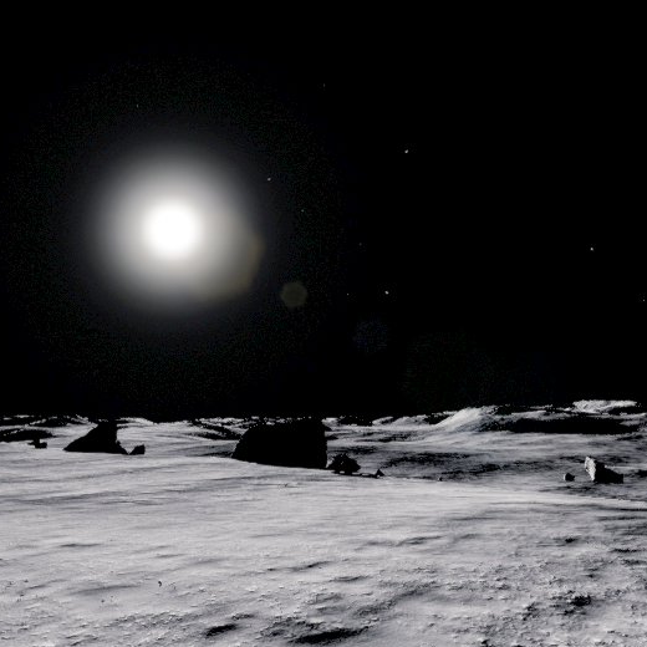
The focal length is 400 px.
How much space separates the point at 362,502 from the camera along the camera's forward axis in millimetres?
15857

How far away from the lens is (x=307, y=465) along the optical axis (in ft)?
160

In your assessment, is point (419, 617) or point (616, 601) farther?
point (616, 601)

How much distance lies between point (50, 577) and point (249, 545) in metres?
3.69

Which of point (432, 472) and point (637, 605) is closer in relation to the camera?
point (637, 605)

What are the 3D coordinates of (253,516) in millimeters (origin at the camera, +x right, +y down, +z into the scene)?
(-2273, 6346, 13103)

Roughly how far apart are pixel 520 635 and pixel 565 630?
22.1 inches

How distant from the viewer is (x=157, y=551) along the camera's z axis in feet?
28.9

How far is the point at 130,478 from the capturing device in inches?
1113

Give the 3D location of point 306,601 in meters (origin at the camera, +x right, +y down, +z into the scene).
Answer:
(-0.23, 3.90, 5.64)

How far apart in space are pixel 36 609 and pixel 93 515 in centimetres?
987

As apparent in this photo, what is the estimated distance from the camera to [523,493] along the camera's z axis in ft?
68.9

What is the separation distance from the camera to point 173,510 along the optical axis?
49.1 ft

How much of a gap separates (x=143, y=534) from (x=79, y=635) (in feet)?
21.5

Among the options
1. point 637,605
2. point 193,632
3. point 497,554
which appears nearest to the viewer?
point 193,632

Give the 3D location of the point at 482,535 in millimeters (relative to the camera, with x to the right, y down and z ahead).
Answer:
(3705, 4991, 9362)

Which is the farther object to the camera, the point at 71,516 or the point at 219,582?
the point at 71,516

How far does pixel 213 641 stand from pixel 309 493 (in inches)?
595

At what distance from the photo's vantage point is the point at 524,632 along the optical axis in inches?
179

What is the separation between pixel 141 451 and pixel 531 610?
2792 inches

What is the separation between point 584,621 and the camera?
15.8 ft

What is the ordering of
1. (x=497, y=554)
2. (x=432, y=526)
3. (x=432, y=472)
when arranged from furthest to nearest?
(x=432, y=472), (x=432, y=526), (x=497, y=554)

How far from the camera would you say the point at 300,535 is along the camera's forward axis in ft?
32.3
